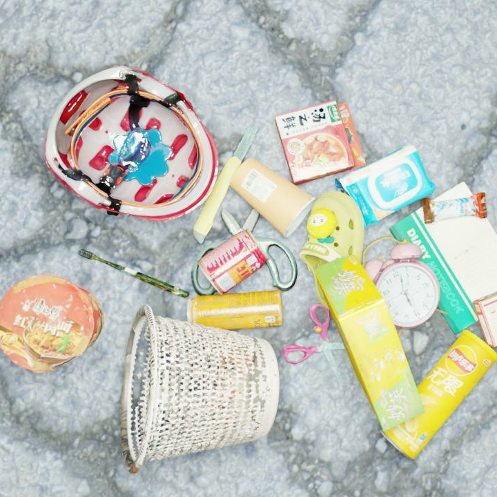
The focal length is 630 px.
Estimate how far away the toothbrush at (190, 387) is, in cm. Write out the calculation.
Opposite edges: (190, 331), (190, 433)
Actual size across the view ≈ 16.1 cm
Size in pixels = 433 - 331 = 102 px
Distance = focal length × actual size / size in pixels = 630 × 16.1 / 102 = 99.4 cm
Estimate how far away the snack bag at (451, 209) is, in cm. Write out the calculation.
Opposite edges: (423, 210), (486, 204)
Actual size across the view ≈ 10.3 cm
Size in pixels = √((486 - 423)² + (210 - 204)²) = 63 px
Distance = focal length × actual size / size in pixels = 630 × 10.3 / 63 = 103.0 cm
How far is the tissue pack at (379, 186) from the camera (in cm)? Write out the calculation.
Opposite edges: (338, 187), (415, 147)
Actual size across the view ≈ 13.9 cm
Size in pixels = √((415 - 338)² + (187 - 147)²) = 87 px
Distance = focal length × actual size / size in pixels = 630 × 13.9 / 87 = 100.7 cm
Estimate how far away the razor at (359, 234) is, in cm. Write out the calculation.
Opposite edges: (337, 178), (359, 255)
Actual size across the view ≈ 13.1 cm
Size in pixels = √((359 - 337)² + (255 - 178)²) = 80 px
Distance = focal length × actual size / size in pixels = 630 × 13.1 / 80 = 103.2 cm
